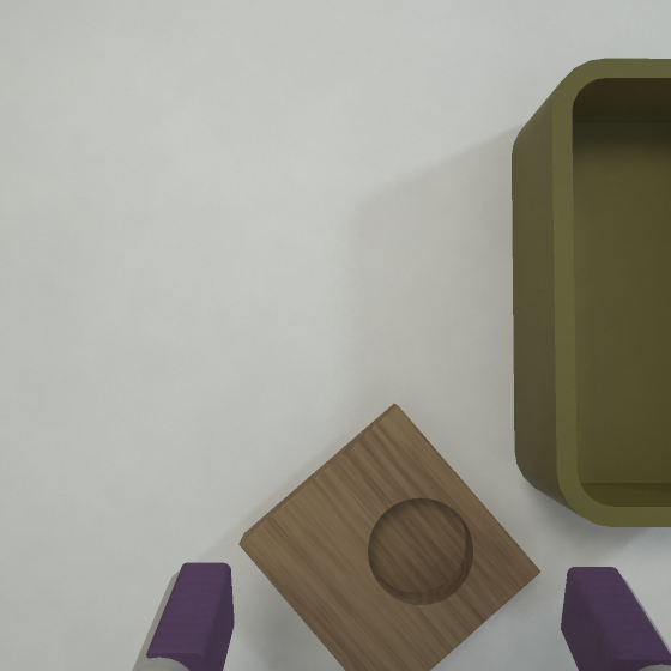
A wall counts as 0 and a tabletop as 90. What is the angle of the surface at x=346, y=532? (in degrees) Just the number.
90
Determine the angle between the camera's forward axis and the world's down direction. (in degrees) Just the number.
2
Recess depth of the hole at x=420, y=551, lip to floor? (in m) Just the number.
0.010
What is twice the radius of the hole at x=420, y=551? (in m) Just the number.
0.031
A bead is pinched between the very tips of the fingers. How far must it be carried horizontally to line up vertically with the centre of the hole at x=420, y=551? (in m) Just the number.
0.014
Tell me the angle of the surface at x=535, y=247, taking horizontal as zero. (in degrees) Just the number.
90
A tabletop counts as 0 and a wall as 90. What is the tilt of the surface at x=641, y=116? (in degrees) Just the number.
89
